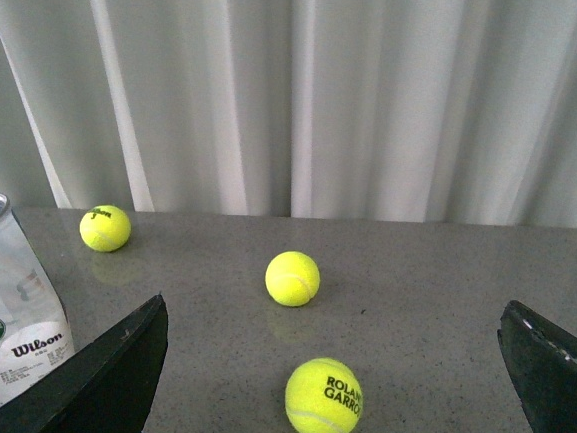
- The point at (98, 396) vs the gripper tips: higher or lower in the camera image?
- Lower.
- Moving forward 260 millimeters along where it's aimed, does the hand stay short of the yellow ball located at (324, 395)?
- No.
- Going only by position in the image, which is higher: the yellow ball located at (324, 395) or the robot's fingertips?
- The robot's fingertips.
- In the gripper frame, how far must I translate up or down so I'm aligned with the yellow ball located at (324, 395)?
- Down by 210 millimeters.
